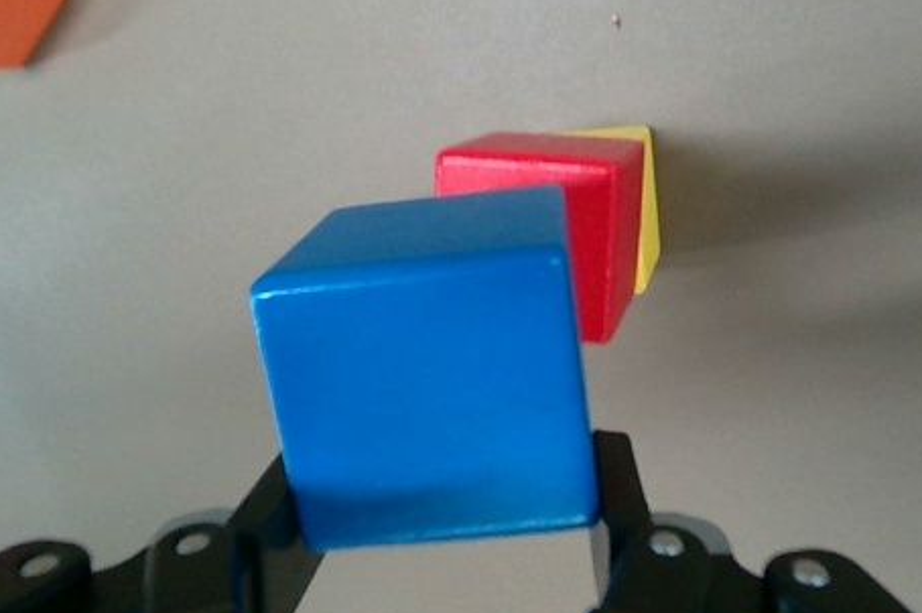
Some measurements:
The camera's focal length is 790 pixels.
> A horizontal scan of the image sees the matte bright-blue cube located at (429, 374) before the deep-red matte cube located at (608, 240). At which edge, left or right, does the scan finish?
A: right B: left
A: right
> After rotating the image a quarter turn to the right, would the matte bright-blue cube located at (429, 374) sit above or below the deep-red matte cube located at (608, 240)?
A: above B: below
A: above
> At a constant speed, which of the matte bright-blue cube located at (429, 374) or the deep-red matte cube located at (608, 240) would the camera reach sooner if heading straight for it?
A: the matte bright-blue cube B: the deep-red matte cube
A: the matte bright-blue cube
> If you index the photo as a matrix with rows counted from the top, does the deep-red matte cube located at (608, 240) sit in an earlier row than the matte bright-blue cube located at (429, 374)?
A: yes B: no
A: yes
